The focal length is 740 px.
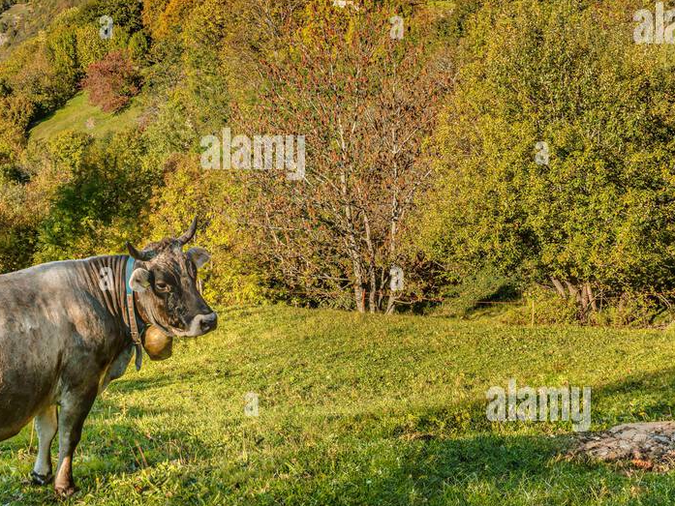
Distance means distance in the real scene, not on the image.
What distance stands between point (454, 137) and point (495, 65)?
4.90 meters

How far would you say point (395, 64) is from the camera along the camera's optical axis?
40.8 meters

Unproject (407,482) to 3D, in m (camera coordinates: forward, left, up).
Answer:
(10.15, -0.88, -2.99)

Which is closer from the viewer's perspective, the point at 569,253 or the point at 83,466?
the point at 83,466

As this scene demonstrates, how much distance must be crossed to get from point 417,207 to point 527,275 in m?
6.44

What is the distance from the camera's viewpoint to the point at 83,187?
55153 millimetres

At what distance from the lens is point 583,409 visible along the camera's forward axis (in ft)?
54.7

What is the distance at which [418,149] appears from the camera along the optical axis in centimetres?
4106

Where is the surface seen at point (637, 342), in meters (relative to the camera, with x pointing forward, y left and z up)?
(28.26, -10.61, -3.11)

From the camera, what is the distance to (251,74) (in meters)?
55.1

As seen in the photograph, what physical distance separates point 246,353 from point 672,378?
1388 centimetres

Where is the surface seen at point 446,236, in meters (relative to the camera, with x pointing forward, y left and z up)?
(38.22, -5.41, 0.88)

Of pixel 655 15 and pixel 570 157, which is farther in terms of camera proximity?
pixel 655 15

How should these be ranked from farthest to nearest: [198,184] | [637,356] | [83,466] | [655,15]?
[655,15] → [198,184] → [637,356] → [83,466]

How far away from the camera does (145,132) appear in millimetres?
77038

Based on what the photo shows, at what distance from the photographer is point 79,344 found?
806 cm

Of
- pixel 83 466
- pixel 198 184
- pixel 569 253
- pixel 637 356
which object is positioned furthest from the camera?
pixel 198 184

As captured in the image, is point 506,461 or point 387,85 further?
point 387,85

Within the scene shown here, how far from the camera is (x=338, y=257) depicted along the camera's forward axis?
1621 inches

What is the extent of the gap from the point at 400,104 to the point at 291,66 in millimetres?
6440

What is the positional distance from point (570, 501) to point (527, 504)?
53 cm

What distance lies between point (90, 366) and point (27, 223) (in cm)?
5782

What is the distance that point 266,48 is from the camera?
189ft
